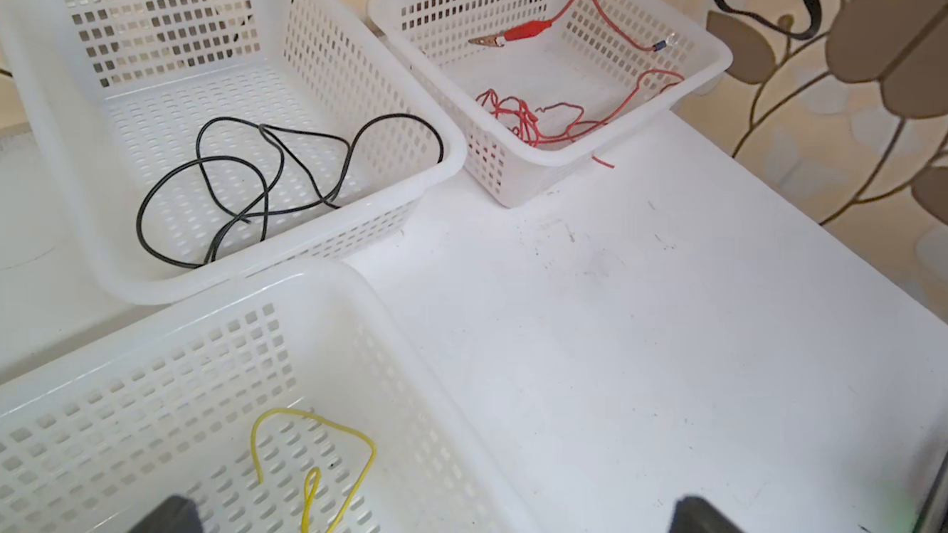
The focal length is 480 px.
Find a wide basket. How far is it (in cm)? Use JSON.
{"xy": [146, 48], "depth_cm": 47.8}
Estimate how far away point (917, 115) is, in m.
0.509
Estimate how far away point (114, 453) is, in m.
0.266
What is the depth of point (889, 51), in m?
0.508
